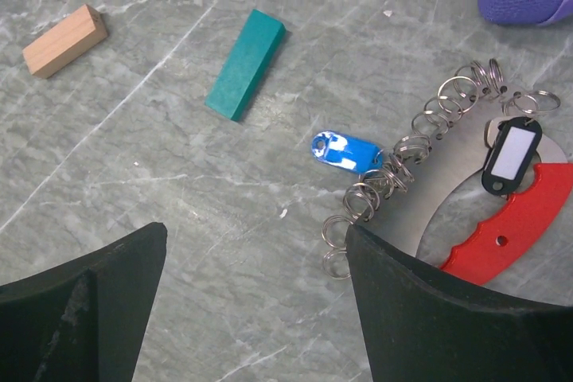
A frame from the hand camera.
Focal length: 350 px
Prompt: How far is the teal block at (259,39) from my fingertips?
Response: roughly 15.4 cm

Prompt: Say how far the tool tip is from the blue-tagged key at (341,150).
Response: roughly 11.3 cm

